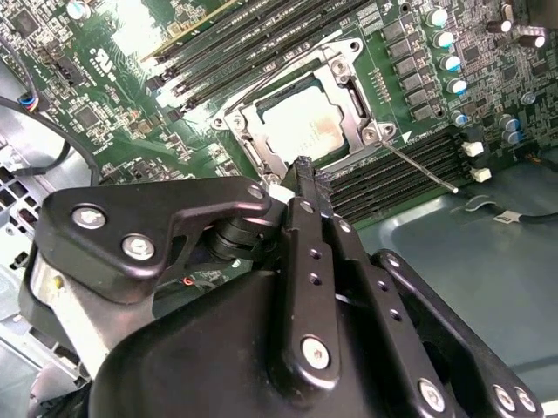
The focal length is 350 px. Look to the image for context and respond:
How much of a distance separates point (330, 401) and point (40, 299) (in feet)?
0.215

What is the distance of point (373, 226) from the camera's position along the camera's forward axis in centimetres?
25.5

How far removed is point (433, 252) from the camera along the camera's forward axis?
0.696ft

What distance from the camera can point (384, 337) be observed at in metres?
0.075

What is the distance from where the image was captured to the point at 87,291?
0.229 ft

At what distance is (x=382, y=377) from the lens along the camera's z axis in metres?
0.070

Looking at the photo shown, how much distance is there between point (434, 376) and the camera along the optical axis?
0.228ft

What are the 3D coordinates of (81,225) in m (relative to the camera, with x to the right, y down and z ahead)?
(-0.039, 0.004, 0.069)

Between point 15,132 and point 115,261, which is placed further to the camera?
point 15,132

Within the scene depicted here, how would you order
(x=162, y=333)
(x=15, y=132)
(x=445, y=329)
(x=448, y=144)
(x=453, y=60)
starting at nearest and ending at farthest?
(x=162, y=333) → (x=445, y=329) → (x=453, y=60) → (x=448, y=144) → (x=15, y=132)

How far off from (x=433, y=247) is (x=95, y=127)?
23.1cm

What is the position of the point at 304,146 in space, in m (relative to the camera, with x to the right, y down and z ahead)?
(0.017, -0.039, 0.220)

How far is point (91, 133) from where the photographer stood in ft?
0.750

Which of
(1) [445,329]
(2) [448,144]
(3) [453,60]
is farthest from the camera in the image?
(2) [448,144]

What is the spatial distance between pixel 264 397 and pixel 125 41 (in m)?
0.211

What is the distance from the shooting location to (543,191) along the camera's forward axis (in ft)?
0.662

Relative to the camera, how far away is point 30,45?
20.3 centimetres

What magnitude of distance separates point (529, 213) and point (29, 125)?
1.074 ft

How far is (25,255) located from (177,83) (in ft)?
0.417

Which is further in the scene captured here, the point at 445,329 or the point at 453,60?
the point at 453,60

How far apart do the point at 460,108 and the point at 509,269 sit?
0.101 meters

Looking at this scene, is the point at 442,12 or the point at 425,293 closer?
the point at 425,293

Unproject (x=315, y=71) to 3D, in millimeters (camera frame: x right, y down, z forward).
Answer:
(22, -78, 198)
